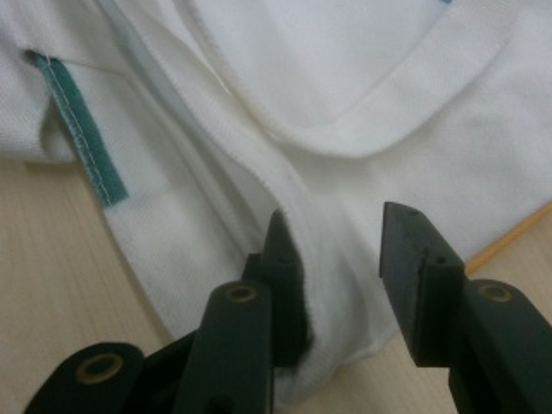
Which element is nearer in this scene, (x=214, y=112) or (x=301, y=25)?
(x=214, y=112)

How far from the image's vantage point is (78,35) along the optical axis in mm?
111

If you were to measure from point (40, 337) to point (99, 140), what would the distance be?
0.197 feet

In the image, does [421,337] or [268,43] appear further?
[268,43]

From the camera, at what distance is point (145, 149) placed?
0.107m

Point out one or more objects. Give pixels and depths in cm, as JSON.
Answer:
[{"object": "bag", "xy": [375, 85], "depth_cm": 12.5}]

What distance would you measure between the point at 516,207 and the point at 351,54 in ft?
0.256

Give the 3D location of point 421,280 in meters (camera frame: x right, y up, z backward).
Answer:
(0.028, -0.014, -0.069)

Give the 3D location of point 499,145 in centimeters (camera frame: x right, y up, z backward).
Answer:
(7.7, 2.1, -12.2)

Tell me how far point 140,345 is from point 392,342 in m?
0.069

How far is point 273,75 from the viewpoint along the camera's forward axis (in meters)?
0.121

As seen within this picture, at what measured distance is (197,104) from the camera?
105 mm

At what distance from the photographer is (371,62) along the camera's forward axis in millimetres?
129

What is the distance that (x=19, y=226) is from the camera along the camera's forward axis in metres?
0.122

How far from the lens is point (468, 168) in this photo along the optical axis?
119 millimetres

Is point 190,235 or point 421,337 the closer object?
point 421,337

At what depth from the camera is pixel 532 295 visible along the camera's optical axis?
0.123 m
